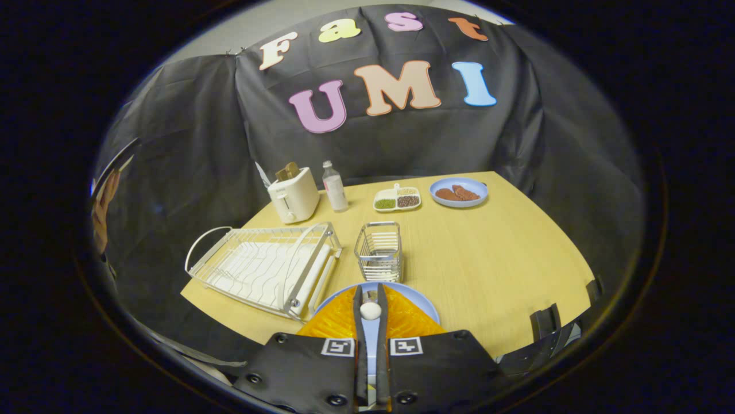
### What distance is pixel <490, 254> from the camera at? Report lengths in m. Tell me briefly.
The camera is separated from pixel <490, 254> by 0.336 m.

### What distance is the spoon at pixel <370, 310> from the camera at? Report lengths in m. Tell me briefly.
The camera is separated from the spoon at pixel <370, 310> by 0.106 m.

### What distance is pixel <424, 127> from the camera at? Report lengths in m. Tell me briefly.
The camera is separated from pixel <424, 127> by 0.728 m.

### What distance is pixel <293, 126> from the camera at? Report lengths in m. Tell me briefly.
The camera is separated from pixel <293, 126> by 0.828 m.

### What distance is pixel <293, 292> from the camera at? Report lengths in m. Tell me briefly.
The camera is separated from pixel <293, 292> by 0.246 m.

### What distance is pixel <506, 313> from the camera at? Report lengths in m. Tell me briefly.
The camera is separated from pixel <506, 313> by 0.211 m.

